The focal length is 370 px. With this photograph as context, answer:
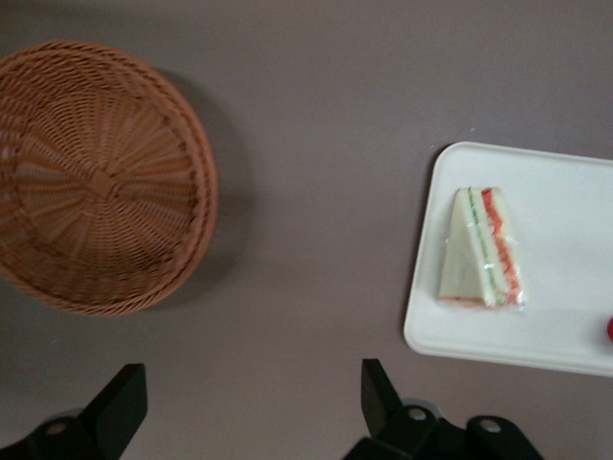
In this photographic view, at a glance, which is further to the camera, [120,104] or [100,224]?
[100,224]

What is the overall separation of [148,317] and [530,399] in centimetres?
51.5

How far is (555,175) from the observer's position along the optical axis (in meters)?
0.43

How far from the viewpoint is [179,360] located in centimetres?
49.3

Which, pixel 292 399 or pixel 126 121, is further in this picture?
pixel 292 399

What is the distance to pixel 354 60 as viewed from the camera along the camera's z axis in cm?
41.8

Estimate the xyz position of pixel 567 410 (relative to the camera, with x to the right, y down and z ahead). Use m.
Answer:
(0.344, 0.234, 0.493)

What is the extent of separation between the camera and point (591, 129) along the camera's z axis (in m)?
0.42

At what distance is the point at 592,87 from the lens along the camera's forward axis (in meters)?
0.42

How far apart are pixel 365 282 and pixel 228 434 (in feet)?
0.95

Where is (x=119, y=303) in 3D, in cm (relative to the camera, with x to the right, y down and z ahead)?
(-21.8, 7.8, 42.4)

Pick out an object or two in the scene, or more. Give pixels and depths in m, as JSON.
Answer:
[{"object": "tray", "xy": [564, 327], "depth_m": 0.470}]

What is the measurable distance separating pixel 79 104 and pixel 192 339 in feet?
1.03

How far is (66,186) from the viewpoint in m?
0.44

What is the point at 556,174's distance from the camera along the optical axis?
43.5cm

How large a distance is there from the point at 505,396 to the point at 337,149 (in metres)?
0.39

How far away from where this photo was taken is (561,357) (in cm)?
47.8

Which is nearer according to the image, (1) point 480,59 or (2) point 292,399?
(1) point 480,59
